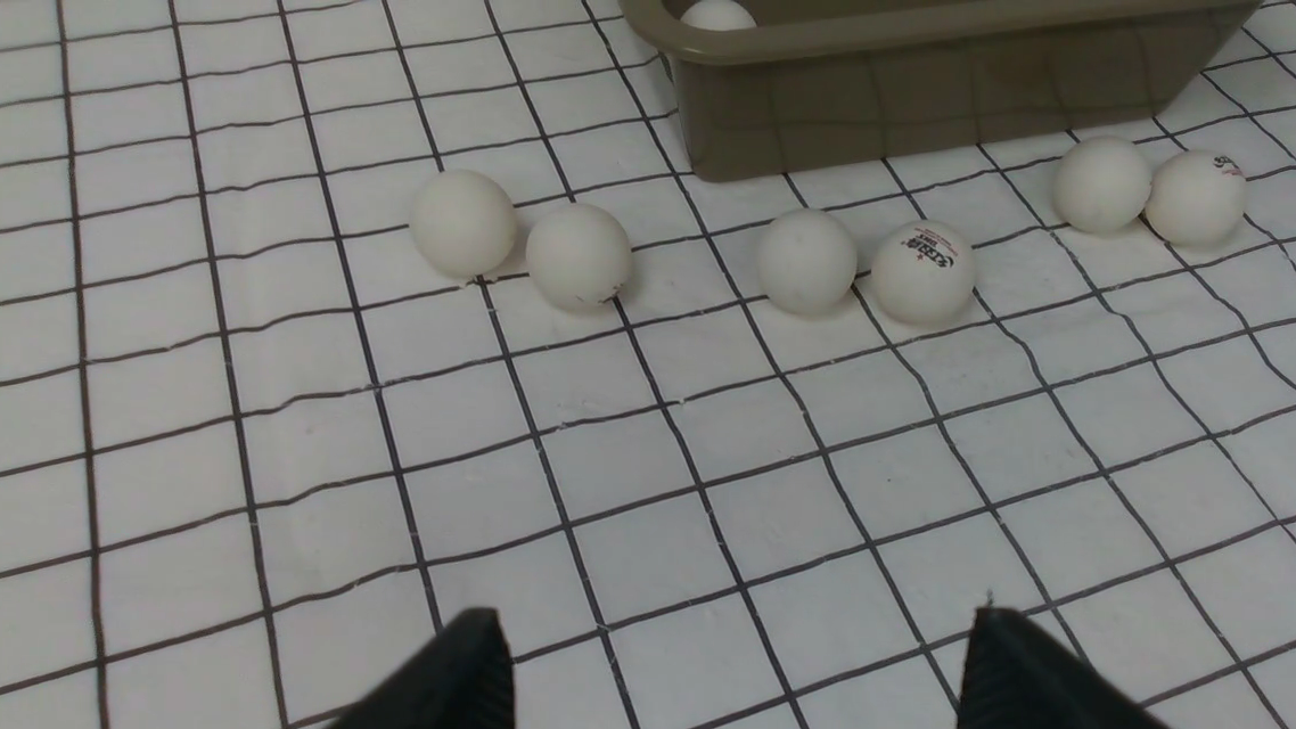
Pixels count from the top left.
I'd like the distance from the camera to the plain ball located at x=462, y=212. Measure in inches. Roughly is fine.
That's 15 in.

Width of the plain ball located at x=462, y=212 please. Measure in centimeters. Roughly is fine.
The plain ball located at x=462, y=212: about 4 cm.

